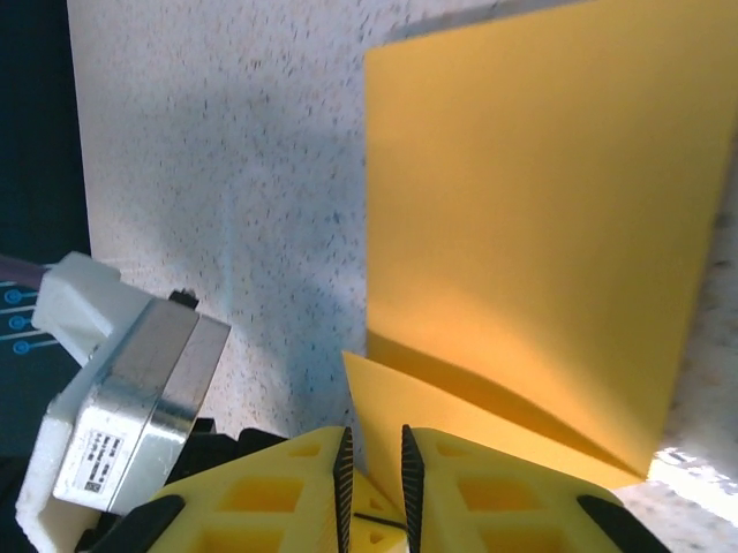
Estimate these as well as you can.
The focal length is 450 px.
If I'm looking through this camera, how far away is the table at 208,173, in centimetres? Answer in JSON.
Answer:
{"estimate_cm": 26.7}
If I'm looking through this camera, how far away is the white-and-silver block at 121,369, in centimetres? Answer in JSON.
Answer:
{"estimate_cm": 10.1}
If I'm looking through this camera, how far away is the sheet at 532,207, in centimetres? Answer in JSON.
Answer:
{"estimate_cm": 11.4}
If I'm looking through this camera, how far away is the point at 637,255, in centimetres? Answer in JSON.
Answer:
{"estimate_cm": 9.7}
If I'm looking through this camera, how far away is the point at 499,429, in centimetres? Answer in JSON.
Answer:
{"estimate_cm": 12.8}
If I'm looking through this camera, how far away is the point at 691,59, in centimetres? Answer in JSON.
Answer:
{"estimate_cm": 8.6}
